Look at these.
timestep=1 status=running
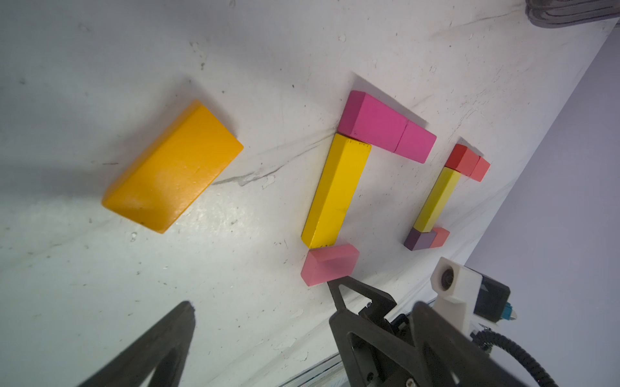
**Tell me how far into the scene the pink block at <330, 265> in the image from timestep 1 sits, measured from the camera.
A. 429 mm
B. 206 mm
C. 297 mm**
B

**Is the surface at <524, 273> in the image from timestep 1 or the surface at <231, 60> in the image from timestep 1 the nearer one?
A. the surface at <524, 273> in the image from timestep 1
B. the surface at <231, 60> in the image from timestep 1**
B

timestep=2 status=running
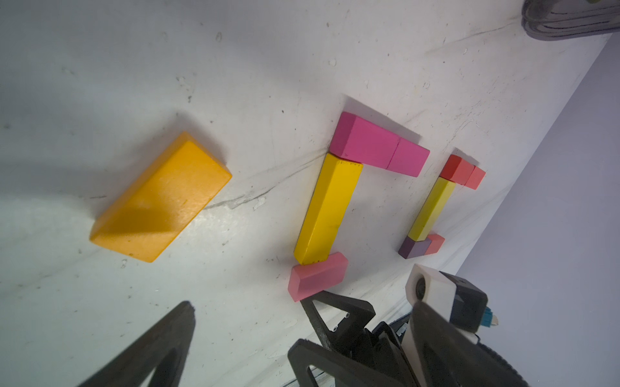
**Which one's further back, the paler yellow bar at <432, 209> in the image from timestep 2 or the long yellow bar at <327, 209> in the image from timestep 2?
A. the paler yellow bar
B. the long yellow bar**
A

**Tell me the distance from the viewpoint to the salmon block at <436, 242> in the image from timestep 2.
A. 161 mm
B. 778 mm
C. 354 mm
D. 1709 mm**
C

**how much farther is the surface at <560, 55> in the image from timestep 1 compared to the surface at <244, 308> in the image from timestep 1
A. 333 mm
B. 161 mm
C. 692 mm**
B

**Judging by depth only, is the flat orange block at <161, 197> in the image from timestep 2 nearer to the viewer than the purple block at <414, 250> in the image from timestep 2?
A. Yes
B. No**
A

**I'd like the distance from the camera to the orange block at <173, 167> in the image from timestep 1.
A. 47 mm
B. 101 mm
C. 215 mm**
B

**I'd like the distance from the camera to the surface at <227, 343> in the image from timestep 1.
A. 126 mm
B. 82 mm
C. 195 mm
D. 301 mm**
C

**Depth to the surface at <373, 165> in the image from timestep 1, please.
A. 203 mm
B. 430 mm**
A

